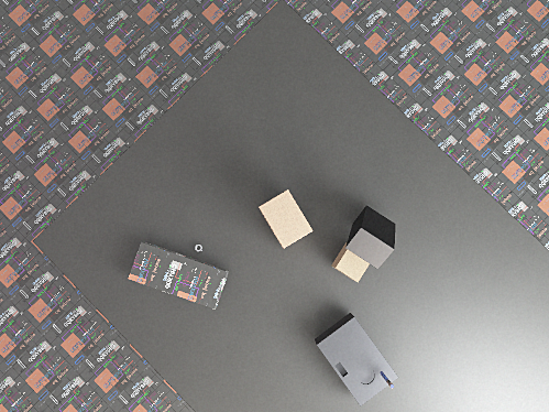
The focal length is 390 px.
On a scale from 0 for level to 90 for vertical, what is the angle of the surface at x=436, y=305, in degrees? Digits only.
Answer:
0
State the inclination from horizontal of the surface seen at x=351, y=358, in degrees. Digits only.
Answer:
0
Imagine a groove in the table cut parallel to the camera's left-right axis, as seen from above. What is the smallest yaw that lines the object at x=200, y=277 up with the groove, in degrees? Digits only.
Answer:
19
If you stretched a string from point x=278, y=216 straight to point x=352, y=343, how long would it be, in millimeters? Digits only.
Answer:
271
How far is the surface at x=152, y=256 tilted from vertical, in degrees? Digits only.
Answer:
90
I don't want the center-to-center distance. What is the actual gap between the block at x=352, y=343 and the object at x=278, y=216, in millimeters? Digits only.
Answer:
175
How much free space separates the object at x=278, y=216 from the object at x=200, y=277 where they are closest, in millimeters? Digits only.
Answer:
113
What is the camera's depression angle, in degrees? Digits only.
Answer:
85
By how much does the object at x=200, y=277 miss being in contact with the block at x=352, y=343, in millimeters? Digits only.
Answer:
200
